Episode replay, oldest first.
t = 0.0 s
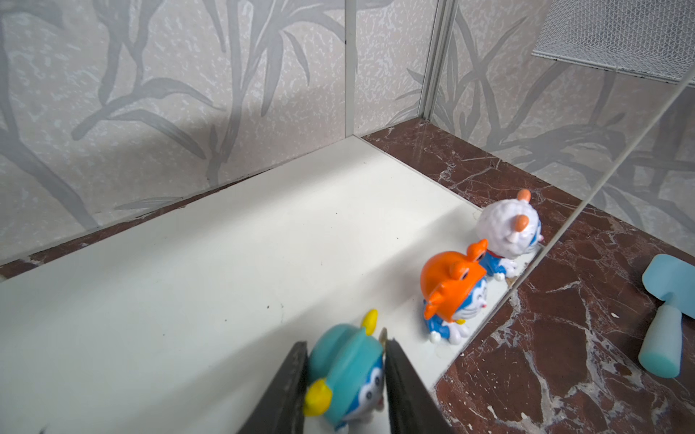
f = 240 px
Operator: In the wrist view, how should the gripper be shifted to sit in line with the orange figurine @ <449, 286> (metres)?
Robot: Adjust 0.042 m right and 0.021 m up.
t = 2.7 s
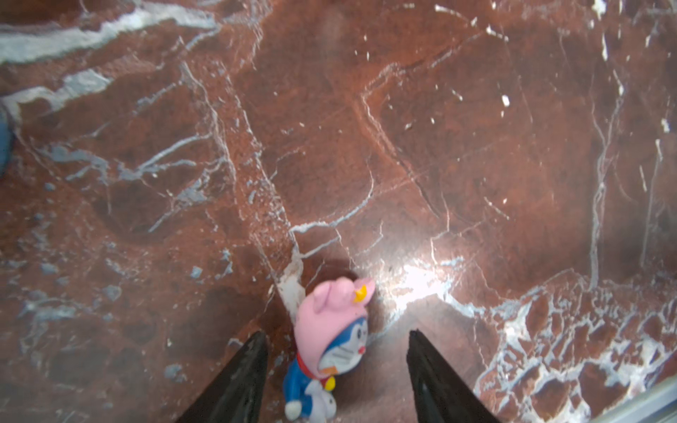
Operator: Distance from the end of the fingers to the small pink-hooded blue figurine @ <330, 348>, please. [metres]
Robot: It's 0.016 m.
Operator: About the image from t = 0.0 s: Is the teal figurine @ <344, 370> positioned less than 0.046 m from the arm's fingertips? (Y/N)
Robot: Y.
